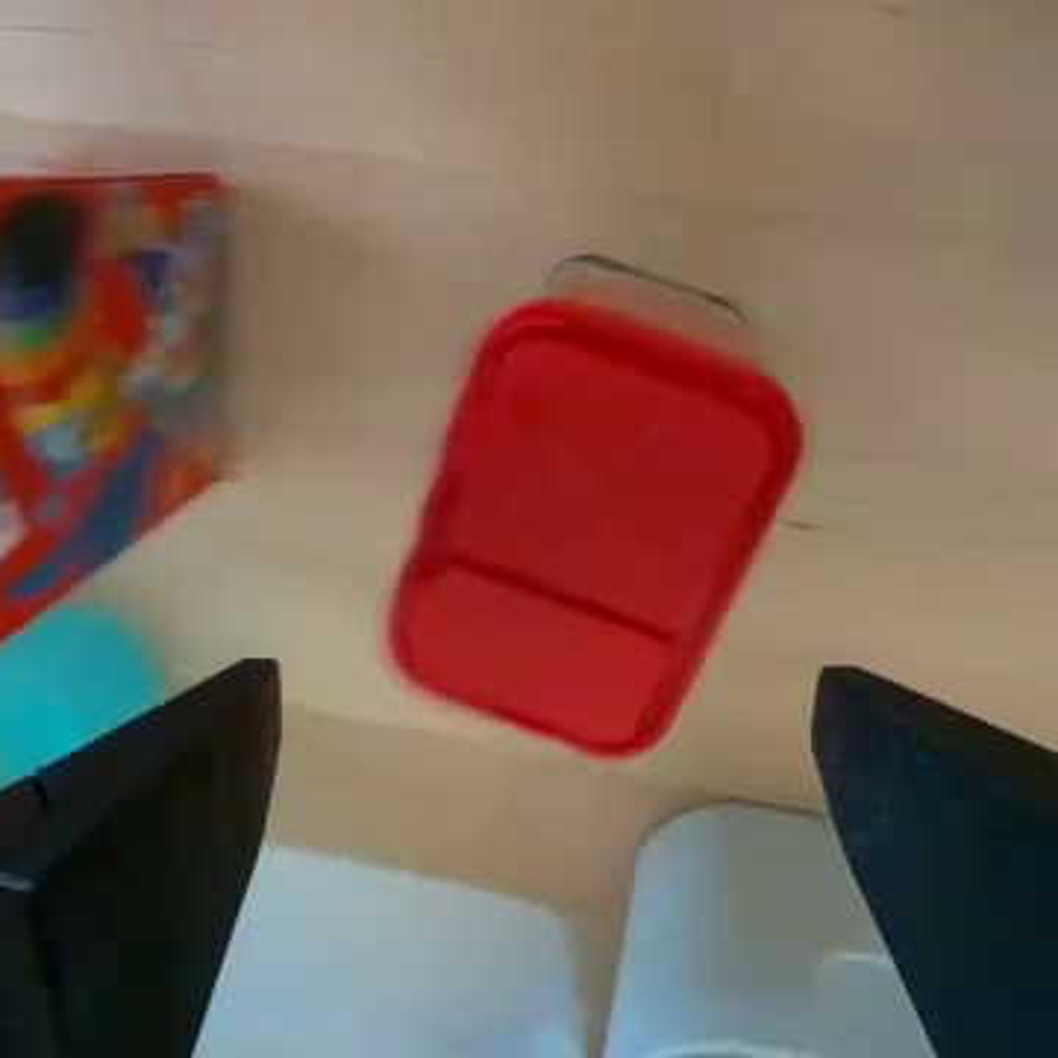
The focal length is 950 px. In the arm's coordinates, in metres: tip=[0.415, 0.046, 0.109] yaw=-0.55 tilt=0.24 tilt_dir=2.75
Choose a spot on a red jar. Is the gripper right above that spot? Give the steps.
Red jar: at (601, 527)
Going straight down, the gripper lands at: (580, 583)
Error right in the image ≈ 0.003 m
Error up in the image ≈ 0.009 m
Image right, in the arm's axes = (cos(yaw), sin(yaw)) = (cos(-0.55), sin(-0.55)) = (0.853, -0.523)
Image up, in the arm's axes = (-sin(yaw), cos(yaw)) = (0.523, 0.853)
Move = error right × image right + error up × image up = 0.003 × (0.853, -0.523) + 0.009 × (0.523, 0.853) = (0.007, 0.006) m
New position = tip + move = (0.415, 0.046) + (0.007, 0.006) = (0.422, 0.052) m
Length of the move = √(0.007² + 0.006²) = 0.009 m
Lined up (within 0.02 m)? 0.009 < 0.02, so yes
